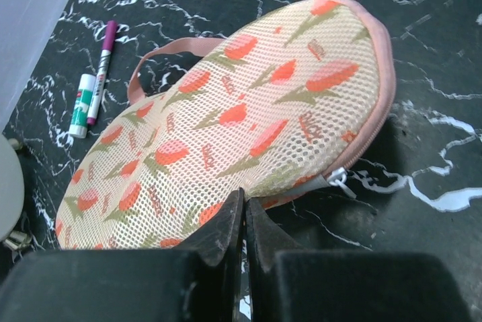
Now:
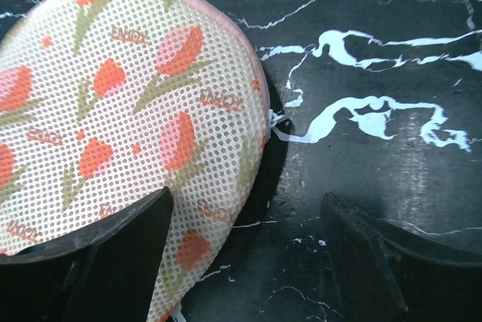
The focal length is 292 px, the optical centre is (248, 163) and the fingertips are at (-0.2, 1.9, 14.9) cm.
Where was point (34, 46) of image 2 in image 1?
[270, 29]
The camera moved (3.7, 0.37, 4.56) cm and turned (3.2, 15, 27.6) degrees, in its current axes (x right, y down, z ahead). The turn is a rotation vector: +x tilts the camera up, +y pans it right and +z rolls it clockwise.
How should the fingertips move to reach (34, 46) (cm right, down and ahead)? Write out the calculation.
Same point in image 1: (270, 29)
Lens distortion: small
With the camera's turn undone = (270, 29) rotated by (-3.2, -15, -27.6) degrees = (134, 66)
Parallax in x = 134 − 34 = 100 px
Pixels from centre = 134 − 248 = -114 px
Depth = (focal length × move right − pixels from centre × move ahead) / parallax = (292 × 3.7 − (-114) × 4.56) / 100 = (1080.4 − (-519.84)) / 100 = 1600.24 / 100 = 16.0 cm
Right of the camera ≈ -11.9 cm
Down from the camera ≈ -6.5 cm
From the fingertips = (right, down, depth) − fingertips = (-11.9, -6.5, 16.0) − (-0.2, 1.9, 14.9) = (-11.7, -8.4, 1.1) cm
Between the fingers? no
